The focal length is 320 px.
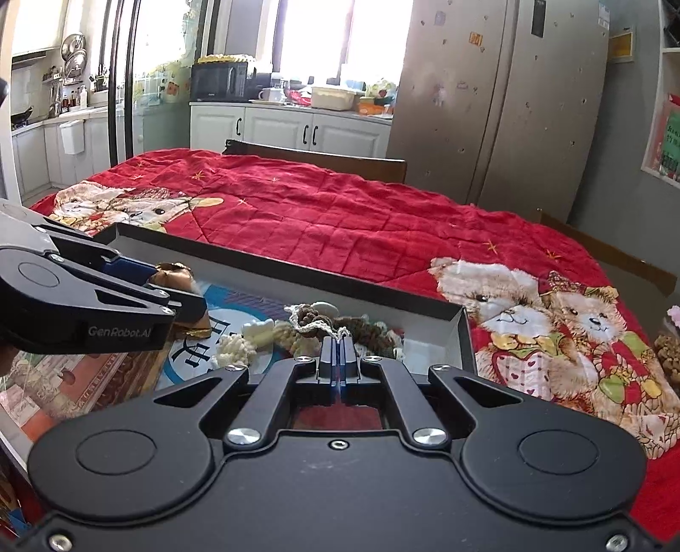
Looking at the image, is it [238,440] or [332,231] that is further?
[332,231]

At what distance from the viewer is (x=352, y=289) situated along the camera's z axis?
8.99 inches

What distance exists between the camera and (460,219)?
18.29 inches

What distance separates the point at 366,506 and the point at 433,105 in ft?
4.485

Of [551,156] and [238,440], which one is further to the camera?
[551,156]

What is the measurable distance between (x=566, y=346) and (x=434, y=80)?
1206mm

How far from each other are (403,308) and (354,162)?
57.1 centimetres

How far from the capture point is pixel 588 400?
0.184m

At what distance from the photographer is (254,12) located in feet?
5.530

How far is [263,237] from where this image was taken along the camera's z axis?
0.341 meters

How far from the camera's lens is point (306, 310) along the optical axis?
0.170 m

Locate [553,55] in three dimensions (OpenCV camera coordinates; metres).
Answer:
(0.896, -0.886, 0.863)

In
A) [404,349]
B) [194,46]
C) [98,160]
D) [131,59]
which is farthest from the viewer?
[98,160]

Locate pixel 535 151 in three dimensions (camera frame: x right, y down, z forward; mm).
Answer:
(841, -495, 1096)

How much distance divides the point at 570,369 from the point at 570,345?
0.041 meters

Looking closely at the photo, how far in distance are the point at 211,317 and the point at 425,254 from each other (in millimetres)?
239

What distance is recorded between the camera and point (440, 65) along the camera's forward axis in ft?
3.442

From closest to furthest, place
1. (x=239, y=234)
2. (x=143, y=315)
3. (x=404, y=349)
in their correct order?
(x=143, y=315) < (x=404, y=349) < (x=239, y=234)

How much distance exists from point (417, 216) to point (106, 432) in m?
0.453

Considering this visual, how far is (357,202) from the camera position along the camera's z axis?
0.464m

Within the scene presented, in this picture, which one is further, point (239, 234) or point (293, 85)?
point (293, 85)

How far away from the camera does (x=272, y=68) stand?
1867 mm

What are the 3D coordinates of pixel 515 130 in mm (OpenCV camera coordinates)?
(739, -575, 1086)
